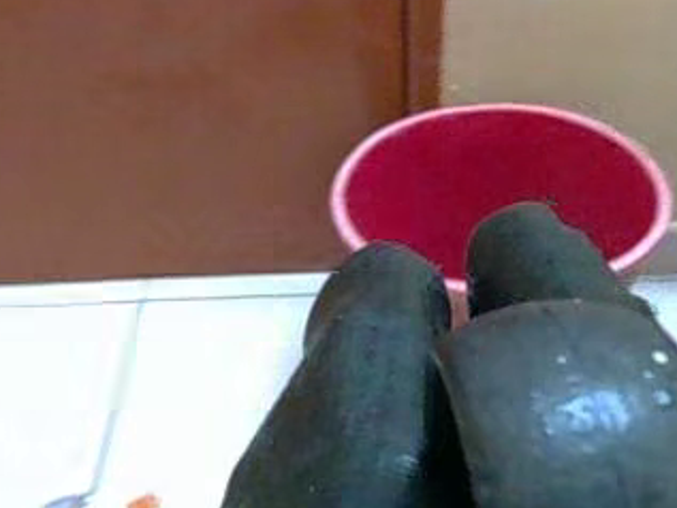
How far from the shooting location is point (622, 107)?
34.51 inches

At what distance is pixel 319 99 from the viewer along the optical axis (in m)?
0.894

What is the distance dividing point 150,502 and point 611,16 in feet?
2.072

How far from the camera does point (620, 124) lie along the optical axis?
2.924 ft

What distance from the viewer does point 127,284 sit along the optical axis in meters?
1.072

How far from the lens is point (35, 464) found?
0.894 metres

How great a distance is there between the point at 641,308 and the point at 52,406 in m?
0.944

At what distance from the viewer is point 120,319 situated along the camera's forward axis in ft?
3.388

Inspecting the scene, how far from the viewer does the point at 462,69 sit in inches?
33.81

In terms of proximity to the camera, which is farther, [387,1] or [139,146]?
[139,146]

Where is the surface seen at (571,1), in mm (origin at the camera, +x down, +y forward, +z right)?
(-241, 801, 220)

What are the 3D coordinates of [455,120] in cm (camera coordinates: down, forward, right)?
(-13.0, 83.4, 11.4)

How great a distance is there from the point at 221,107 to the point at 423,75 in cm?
21.1

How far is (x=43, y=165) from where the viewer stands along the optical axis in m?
0.958

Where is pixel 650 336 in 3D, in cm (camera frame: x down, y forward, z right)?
(0.6, 6.4, 2.3)

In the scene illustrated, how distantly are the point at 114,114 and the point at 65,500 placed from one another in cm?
38.4

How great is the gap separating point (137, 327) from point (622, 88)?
1.955ft

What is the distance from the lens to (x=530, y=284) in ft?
0.257

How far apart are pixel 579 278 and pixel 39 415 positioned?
94.0 cm
